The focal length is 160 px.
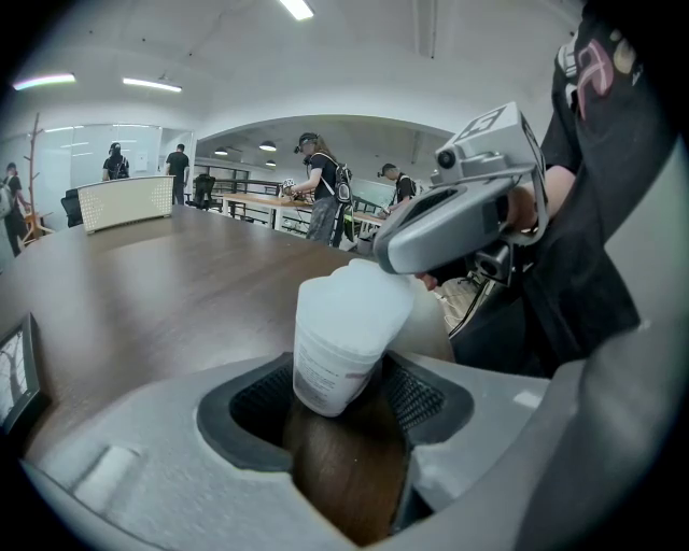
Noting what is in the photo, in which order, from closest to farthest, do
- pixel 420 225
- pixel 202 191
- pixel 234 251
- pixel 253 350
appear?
pixel 420 225 → pixel 253 350 → pixel 234 251 → pixel 202 191

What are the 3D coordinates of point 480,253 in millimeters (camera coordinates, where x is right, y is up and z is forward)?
(128, 18, 122)

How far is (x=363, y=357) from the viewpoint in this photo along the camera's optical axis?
0.243 feet

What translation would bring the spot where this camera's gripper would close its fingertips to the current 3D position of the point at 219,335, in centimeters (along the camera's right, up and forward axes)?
(-11.6, -0.2, 0.8)

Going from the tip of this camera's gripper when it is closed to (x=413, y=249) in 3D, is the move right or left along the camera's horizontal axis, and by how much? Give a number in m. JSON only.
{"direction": "right", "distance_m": 0.030}

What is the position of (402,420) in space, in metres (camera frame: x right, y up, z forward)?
(0.040, -0.097, 0.082)

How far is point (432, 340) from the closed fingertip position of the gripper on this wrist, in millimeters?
122

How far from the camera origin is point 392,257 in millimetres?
86

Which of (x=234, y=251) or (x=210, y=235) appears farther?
(x=210, y=235)

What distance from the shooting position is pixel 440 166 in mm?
121

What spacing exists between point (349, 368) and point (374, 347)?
1.8 centimetres

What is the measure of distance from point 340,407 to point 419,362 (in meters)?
0.065

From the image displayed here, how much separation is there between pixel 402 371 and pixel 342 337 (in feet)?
0.147

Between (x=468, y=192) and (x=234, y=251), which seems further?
(x=234, y=251)

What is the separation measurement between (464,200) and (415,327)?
161 mm

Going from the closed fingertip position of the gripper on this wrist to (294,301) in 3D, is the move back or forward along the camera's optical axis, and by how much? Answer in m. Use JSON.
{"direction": "forward", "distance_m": 0.078}

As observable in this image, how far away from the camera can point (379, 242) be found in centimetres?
9.3

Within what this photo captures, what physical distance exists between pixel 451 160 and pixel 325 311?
161 mm

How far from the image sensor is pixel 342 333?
0.077 metres

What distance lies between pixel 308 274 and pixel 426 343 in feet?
0.635

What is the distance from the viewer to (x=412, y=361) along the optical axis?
8.7 centimetres

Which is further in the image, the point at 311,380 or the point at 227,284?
the point at 227,284

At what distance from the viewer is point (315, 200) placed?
1559mm

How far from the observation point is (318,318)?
81mm

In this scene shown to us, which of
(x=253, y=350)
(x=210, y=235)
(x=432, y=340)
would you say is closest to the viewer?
(x=253, y=350)

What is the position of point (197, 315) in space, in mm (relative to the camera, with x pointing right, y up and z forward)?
(-142, -43, 127)

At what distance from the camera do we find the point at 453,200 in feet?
0.276
